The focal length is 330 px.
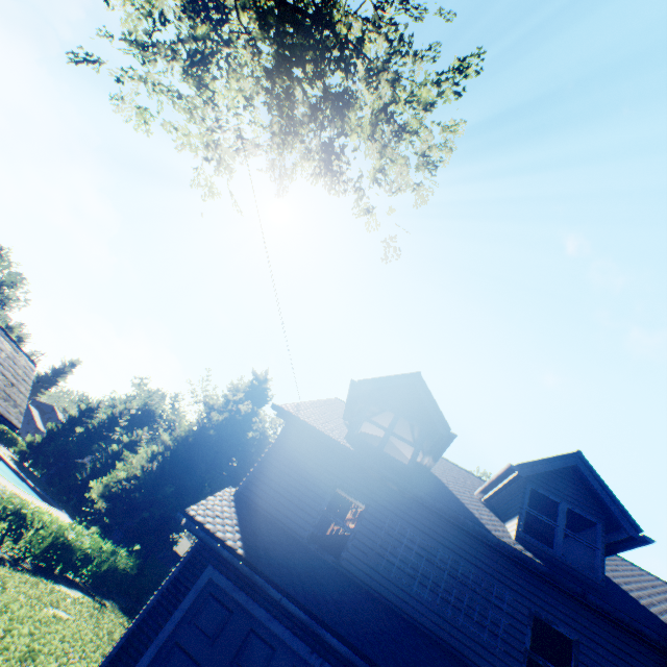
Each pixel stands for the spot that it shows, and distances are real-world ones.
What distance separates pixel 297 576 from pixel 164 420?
244 ft

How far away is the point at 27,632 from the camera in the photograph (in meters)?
7.79

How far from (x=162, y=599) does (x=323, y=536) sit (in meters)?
4.76

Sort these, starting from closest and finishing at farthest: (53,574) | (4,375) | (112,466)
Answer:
1. (4,375)
2. (53,574)
3. (112,466)

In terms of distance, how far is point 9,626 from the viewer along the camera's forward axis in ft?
25.0

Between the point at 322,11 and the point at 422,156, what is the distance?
17.5ft

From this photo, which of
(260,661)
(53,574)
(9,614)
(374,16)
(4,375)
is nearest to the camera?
(260,661)

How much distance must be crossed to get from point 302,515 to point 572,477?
7.91 m

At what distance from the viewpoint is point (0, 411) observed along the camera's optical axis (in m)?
13.9

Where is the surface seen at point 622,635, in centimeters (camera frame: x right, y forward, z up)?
(626, 722, -653)

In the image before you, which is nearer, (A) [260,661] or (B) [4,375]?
(A) [260,661]

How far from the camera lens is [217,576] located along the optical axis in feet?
23.9

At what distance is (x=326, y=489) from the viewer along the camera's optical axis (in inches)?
344

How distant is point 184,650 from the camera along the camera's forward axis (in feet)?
21.3

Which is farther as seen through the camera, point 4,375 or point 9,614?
point 4,375

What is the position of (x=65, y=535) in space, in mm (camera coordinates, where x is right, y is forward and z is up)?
(-12611, 15672, -9477)

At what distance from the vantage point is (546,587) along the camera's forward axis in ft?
25.2

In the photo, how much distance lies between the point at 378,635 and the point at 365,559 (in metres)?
1.54

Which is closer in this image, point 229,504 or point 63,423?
point 229,504

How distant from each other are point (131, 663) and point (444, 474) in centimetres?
958

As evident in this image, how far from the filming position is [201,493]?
36.1 meters

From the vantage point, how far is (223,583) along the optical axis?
7227 mm

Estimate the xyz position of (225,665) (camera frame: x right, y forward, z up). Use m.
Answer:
(-2.08, 6.42, -6.39)
